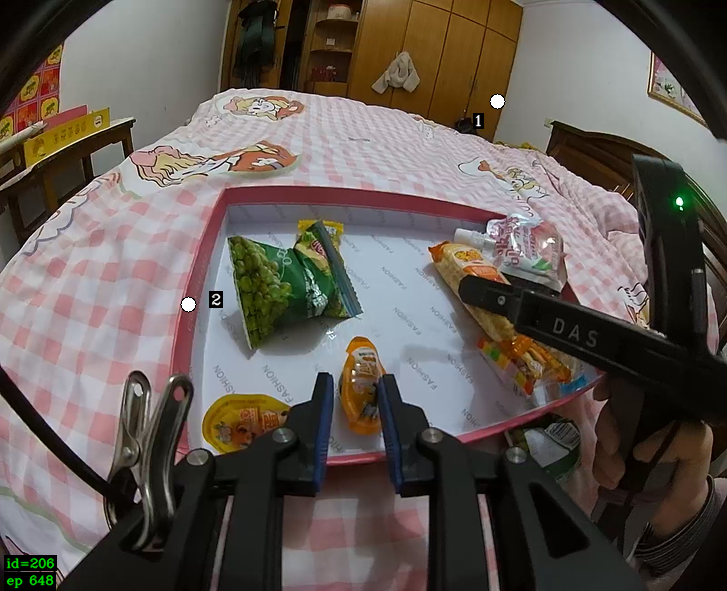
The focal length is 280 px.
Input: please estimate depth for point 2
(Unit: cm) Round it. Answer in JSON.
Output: {"result_cm": 12}
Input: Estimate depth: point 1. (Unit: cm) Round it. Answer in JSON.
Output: {"result_cm": 200}
